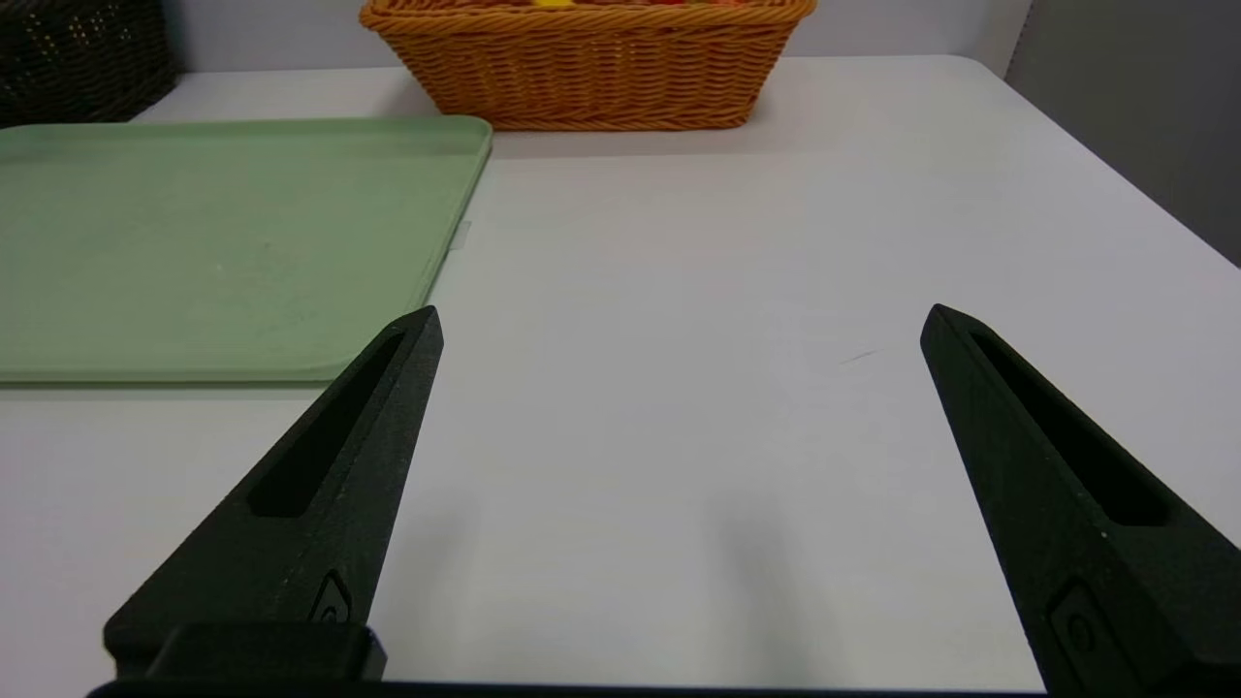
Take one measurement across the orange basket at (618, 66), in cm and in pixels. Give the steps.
Actual span ≈ 24.1 cm
Edge pixels: (406, 65), (773, 65)
Span in pixels = 773 − 406 = 367 px
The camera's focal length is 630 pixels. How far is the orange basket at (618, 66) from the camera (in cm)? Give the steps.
Depth = focal length × actual span / span in pixels = 630 × 24.1 / 367 = 41.4 cm
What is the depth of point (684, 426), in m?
0.24
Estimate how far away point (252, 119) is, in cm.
45.4
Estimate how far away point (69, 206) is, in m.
0.39
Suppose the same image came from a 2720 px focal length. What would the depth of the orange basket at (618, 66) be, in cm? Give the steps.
Depth = focal length × actual span / span in pixels = 2720 × 24.1 / 367 = 178.6 cm
